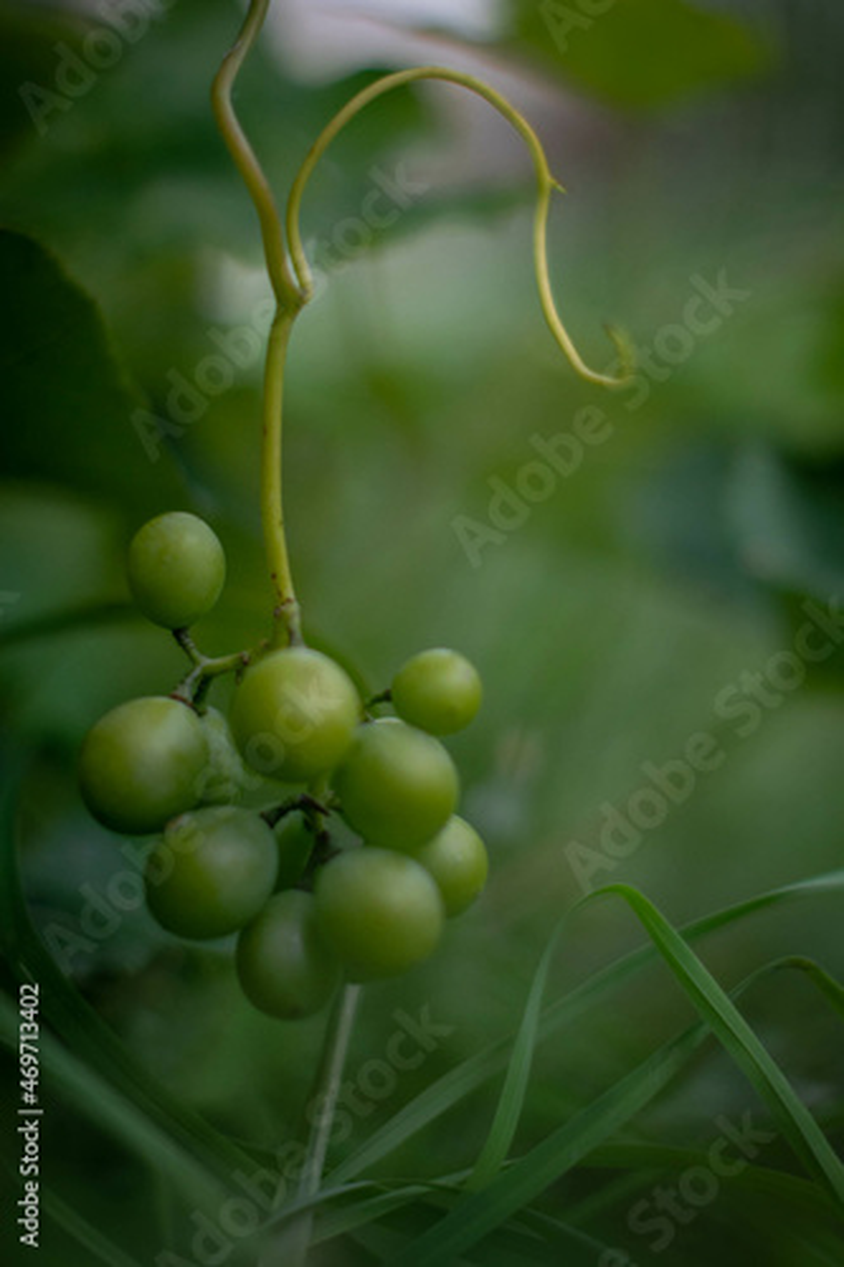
Please tell me the depth of the grape stem at x=204, y=667 as seen from the camera. In cm, please.
Approximately 23.2 cm
narrower than 2.1 cm, the bunch of green grapes?
No
Give me the width of the green grape at x=143, y=764, please. In cm, please.
Approximately 1.7 cm
